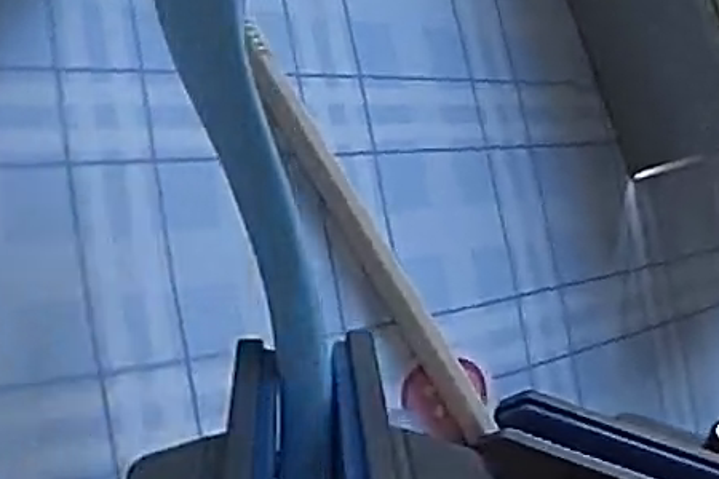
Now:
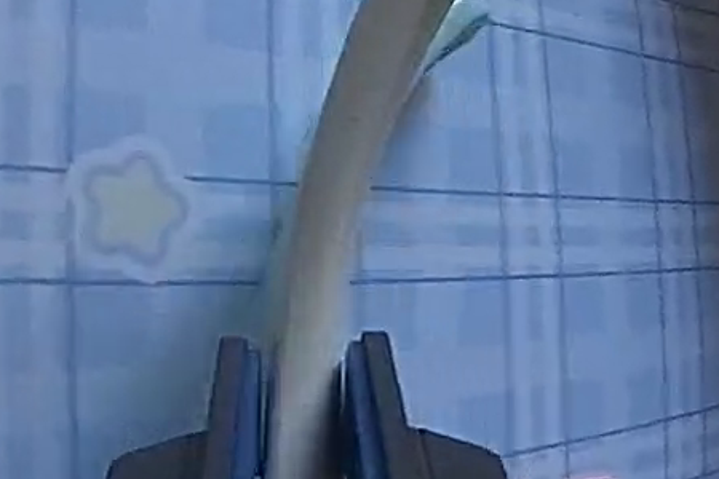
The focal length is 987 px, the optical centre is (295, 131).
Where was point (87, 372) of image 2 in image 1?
out of view
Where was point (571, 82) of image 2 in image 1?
out of view
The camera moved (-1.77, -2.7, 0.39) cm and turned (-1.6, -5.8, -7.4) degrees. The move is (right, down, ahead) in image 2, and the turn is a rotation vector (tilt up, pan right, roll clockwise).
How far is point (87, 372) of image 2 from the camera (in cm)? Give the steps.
Match in image 1: out of view, so can't triangulate
Depth ~ 13.7 cm
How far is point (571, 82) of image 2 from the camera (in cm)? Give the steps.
Match in image 1: out of view, so can't triangulate
Depth ~ 20.7 cm
